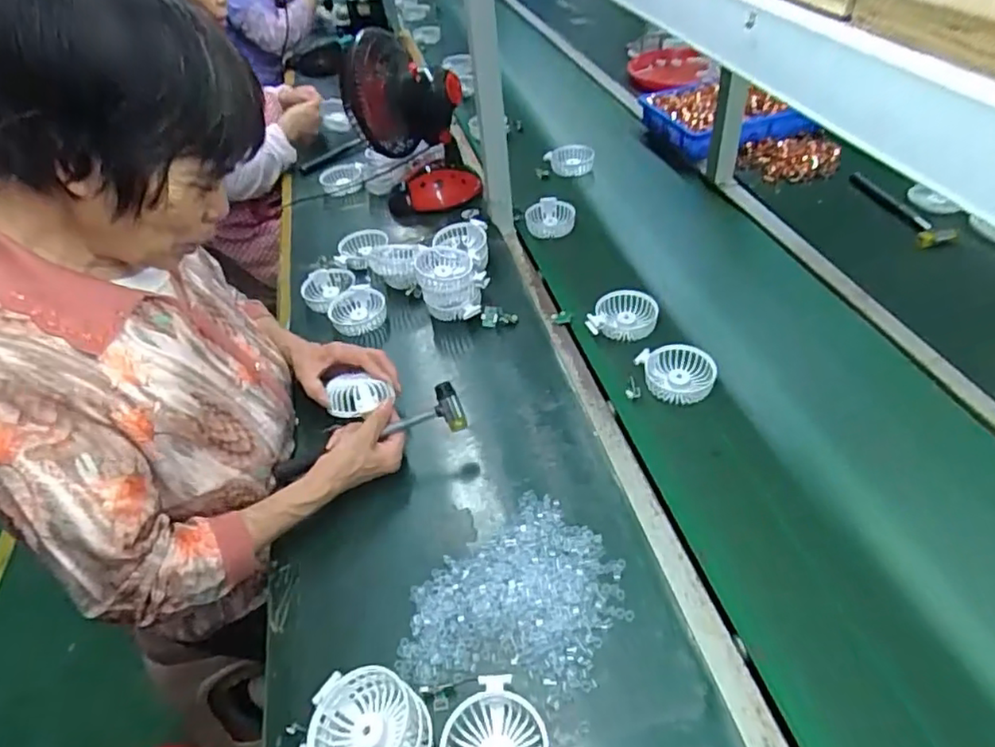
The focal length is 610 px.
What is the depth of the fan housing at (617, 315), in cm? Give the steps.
Edges: (585, 316), (659, 316)
Real size ~ 10.9 cm
Apparent size = 659 - 585 = 74 px
Depth = focal length * real size / apparent size = 610 * 10.9 / 74 = 89.9 cm
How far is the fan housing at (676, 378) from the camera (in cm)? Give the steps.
Edges: (634, 363), (716, 363)
Real size ~ 11.0 cm
Apparent size = 716 - 634 = 82 px
Depth = focal length * real size / apparent size = 610 * 11.0 / 82 = 81.8 cm
